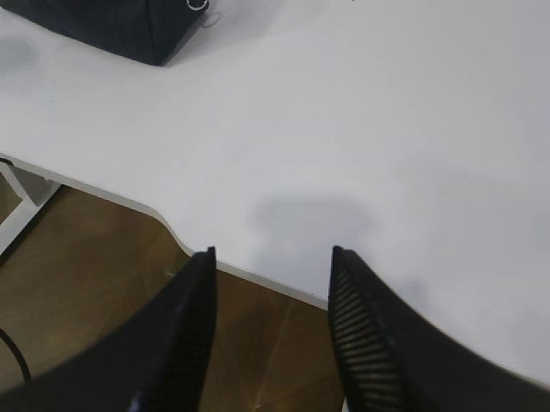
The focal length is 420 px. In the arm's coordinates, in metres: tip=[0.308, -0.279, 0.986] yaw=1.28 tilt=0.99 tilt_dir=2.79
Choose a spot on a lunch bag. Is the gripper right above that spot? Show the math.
Lunch bag: at (104, 26)
Spot straight below the gripper: (240, 383)
Gap right in the picture ≈ -0.150 m
Gap up in the picture ≈ 0.335 m
Picture right, in the arm's axes = (cos(yaw), sin(yaw)) = (cos(1.28), sin(1.28)) = (0.287, 0.958)
Picture up, in the arm's axes = (-sin(yaw), cos(yaw)) = (-0.958, 0.287)
Move = gap right × picture right + gap up × picture up = -0.150 × (0.287, 0.958) + 0.335 × (-0.958, 0.287) = (-0.364, -0.048) m
Target = tip + move = (0.308, -0.279) + (-0.364, -0.048) = (-0.056, -0.327) m
Distance to move = √((-0.364)² + (-0.048)²) = 0.367 m
Lined up (within 0.02 m)? 0.367 ≥ 0.02, so no
